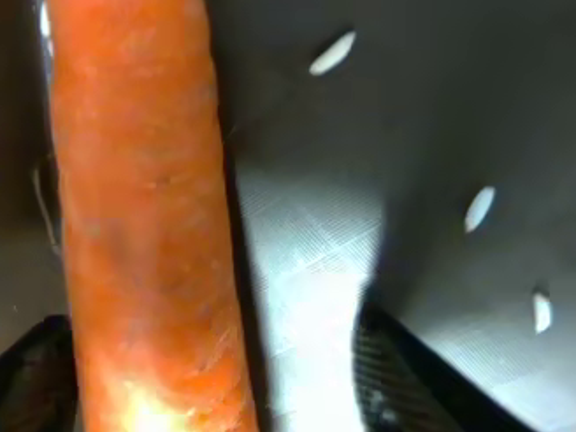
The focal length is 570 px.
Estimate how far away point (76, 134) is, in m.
0.065
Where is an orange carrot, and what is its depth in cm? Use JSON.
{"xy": [136, 129], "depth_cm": 6.4}
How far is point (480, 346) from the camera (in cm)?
8.9
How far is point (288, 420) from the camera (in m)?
0.106
